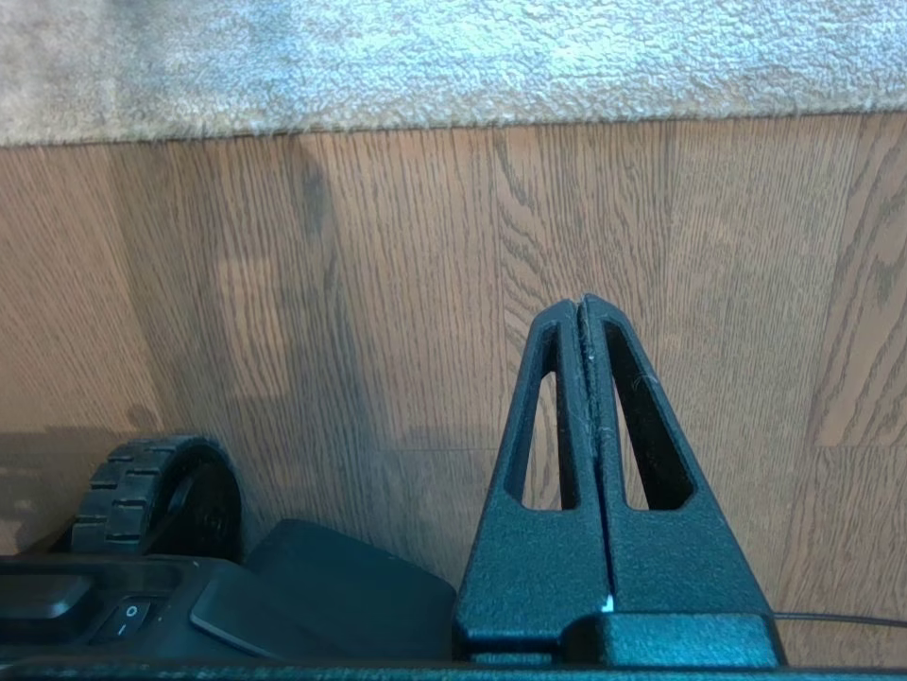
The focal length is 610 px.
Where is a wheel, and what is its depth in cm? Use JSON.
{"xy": [160, 507], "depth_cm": 45.0}
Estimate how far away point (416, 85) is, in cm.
40.8
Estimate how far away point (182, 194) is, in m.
0.456
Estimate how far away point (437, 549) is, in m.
0.585
